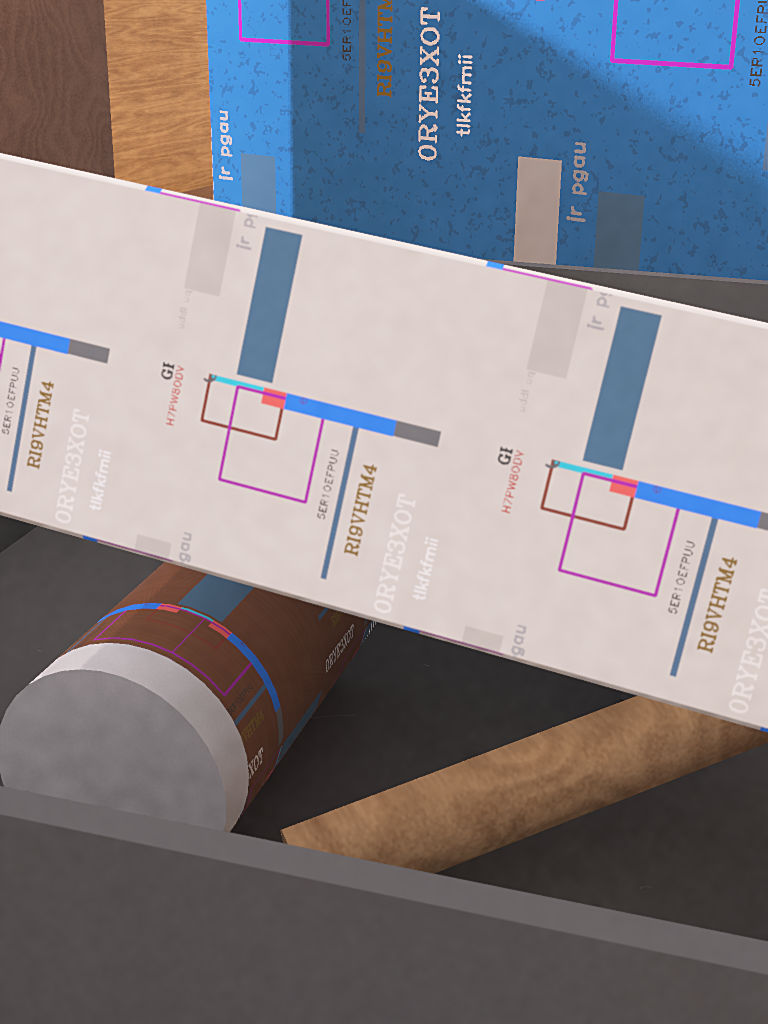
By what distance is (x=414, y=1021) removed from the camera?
0.198m

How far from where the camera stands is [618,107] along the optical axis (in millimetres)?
786

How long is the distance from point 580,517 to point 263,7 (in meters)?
0.764

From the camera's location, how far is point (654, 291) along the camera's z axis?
544mm

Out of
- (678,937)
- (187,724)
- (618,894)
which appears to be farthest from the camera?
(618,894)

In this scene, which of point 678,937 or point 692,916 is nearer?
point 678,937

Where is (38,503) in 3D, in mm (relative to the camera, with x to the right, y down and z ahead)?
(-56, -1, 226)

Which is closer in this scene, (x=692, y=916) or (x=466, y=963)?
(x=466, y=963)

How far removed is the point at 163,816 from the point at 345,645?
0.313ft

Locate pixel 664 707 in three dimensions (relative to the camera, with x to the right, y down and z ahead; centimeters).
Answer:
(7.6, 5.3, 37.5)

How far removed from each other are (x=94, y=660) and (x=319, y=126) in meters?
0.610

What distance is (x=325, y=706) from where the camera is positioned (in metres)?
0.466

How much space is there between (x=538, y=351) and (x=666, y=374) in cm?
1.9

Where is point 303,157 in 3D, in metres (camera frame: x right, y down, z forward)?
(-0.053, -0.232, 0.909)

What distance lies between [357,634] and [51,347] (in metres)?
0.241

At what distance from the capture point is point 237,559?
219mm

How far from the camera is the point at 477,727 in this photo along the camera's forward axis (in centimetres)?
45.4

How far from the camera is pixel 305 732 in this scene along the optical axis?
0.451m

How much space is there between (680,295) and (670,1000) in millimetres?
396

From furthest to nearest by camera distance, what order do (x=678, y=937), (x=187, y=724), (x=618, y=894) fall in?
(x=618, y=894), (x=187, y=724), (x=678, y=937)

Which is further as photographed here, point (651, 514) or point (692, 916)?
point (692, 916)

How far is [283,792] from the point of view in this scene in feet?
1.375

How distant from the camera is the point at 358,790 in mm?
420
